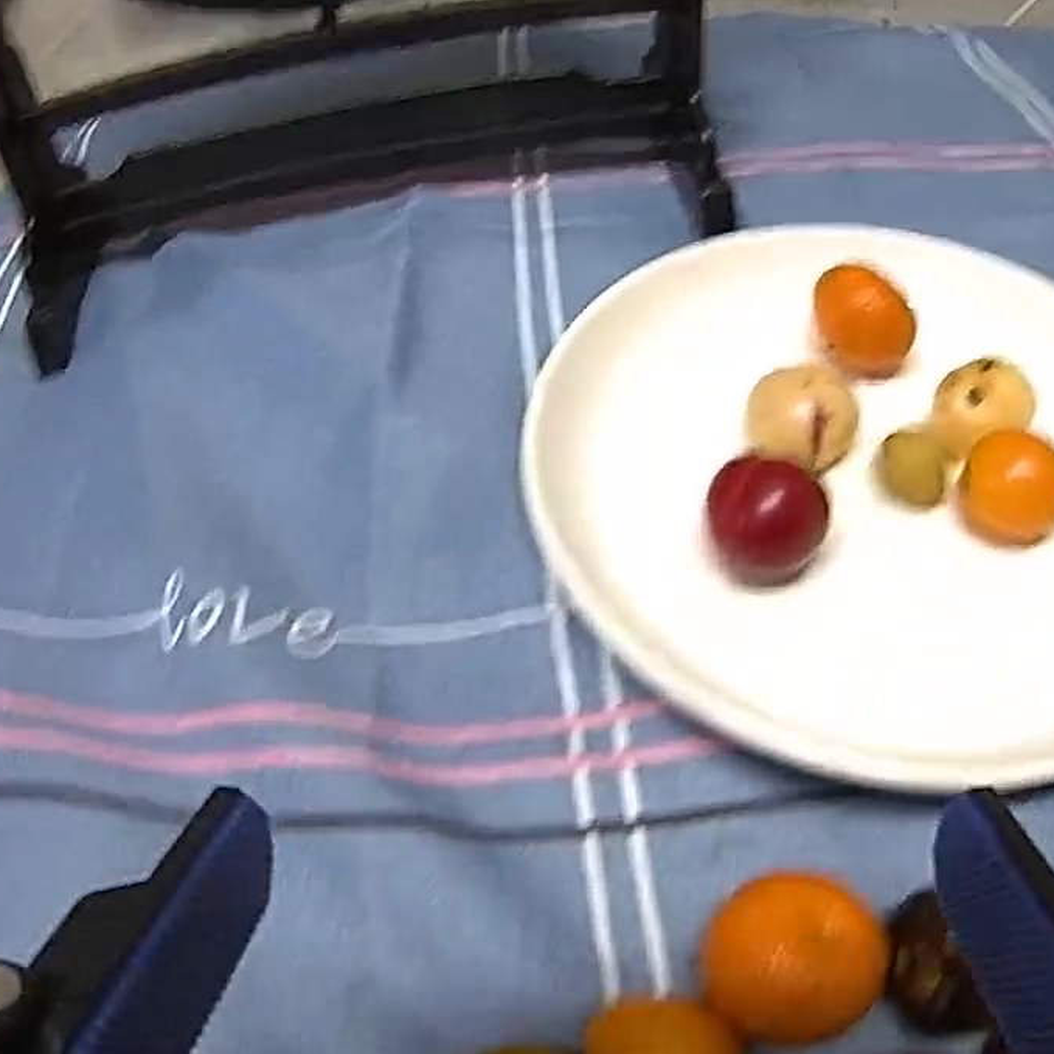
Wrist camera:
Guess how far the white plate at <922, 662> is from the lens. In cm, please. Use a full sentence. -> Judging by eye, the white plate at <922, 662> is 28.1 centimeters from the camera.
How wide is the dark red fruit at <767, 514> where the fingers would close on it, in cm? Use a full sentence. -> The true width of the dark red fruit at <767, 514> is 3.7 centimeters.
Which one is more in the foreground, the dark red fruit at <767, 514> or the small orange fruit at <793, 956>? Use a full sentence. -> Comparing the dark red fruit at <767, 514> and the small orange fruit at <793, 956>, the smaller distance from the camera belongs to the small orange fruit.
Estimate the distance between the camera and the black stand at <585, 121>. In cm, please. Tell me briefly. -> The depth of the black stand at <585, 121> is 45.4 centimeters.
